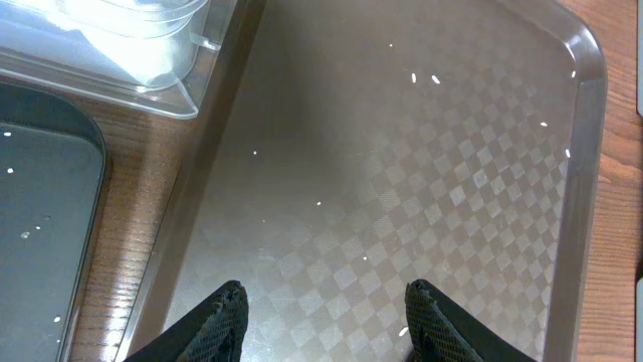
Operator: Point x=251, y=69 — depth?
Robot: 18.5 centimeters from the camera.
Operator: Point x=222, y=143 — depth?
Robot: 17.7 centimeters from the camera.
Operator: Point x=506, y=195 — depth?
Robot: 24.9 centimeters from the camera.
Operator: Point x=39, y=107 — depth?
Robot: 14.7 centimeters from the camera.
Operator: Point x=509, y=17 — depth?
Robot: 26.1 centimeters from the camera.
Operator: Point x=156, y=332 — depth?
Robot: 16.1 centimeters from the camera.
